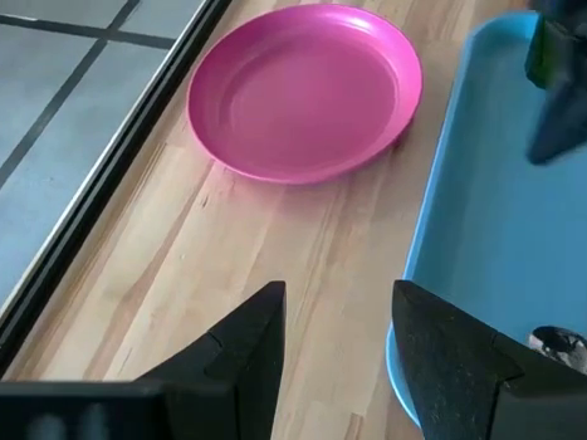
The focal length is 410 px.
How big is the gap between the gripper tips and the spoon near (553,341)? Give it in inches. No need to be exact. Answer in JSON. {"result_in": 11}
